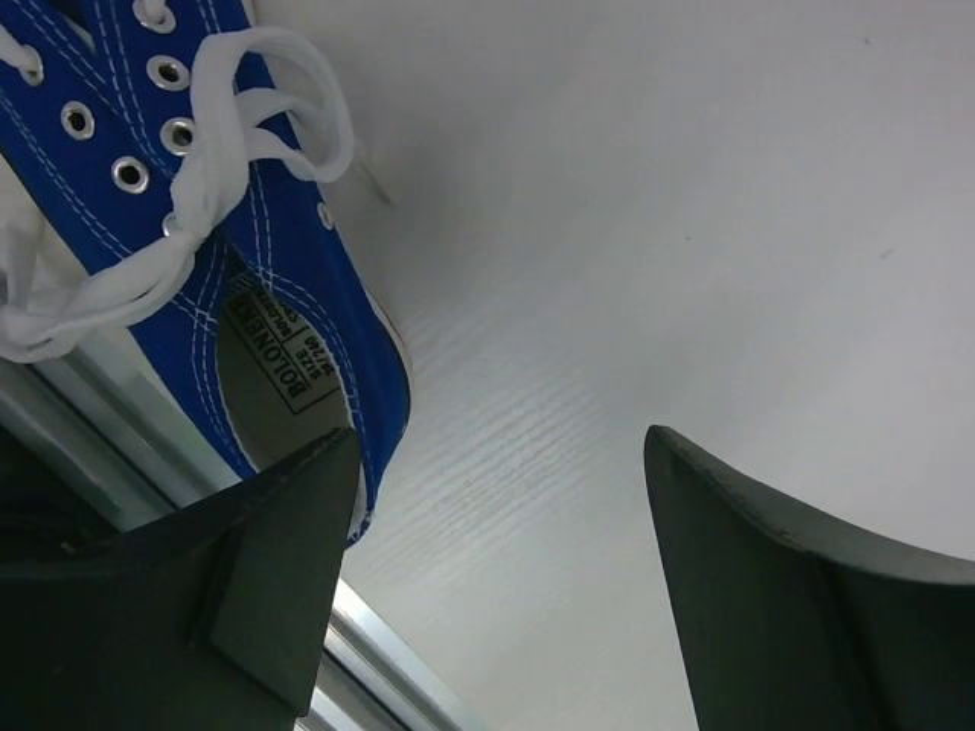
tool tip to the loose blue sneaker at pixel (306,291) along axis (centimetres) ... 3.9
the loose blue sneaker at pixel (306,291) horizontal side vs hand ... left
